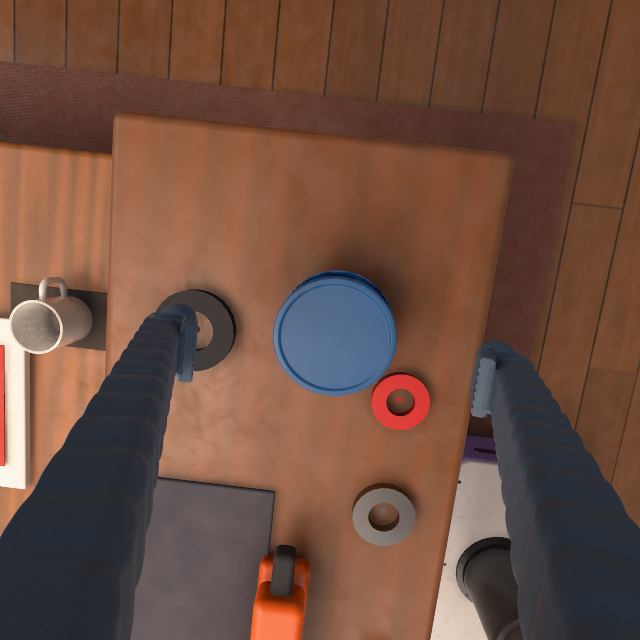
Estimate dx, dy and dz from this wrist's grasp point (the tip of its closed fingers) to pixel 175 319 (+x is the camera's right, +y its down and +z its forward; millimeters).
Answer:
(-102, -25, -30)

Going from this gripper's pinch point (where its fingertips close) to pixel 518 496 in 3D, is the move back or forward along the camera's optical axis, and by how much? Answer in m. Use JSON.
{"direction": "back", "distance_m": 0.169}

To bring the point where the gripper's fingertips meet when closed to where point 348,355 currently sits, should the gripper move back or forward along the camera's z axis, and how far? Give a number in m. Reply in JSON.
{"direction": "forward", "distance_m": 0.075}

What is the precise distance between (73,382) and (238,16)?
3.259ft

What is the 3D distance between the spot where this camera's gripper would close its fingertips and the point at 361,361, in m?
0.081

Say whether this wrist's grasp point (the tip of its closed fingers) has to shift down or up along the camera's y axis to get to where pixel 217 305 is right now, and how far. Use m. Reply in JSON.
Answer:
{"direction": "up", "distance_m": 0.039}

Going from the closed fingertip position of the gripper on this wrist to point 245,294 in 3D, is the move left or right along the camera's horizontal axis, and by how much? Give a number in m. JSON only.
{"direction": "left", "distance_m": 0.087}

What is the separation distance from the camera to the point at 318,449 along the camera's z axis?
0.463 metres

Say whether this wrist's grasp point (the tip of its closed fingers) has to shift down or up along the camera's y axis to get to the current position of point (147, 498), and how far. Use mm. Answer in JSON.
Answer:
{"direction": "down", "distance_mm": 20}

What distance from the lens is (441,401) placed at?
45.0cm

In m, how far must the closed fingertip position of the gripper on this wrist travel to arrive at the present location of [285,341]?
0.085

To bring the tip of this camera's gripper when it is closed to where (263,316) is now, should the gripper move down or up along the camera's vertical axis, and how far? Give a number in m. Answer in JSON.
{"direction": "up", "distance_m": 0.028}

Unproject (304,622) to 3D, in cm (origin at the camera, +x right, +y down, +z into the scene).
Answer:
(-1.8, 35.2, 49.7)

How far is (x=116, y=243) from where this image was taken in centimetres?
43.5

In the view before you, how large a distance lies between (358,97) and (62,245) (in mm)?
814

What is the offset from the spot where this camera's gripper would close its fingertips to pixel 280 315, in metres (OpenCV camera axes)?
(-0.044, -0.028, 0.067)

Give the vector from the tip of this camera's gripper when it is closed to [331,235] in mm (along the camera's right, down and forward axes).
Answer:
(1, -109, 125)

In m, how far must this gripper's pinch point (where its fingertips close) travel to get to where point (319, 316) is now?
0.073

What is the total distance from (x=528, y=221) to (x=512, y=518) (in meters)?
1.192

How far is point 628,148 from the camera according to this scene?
44.61 inches
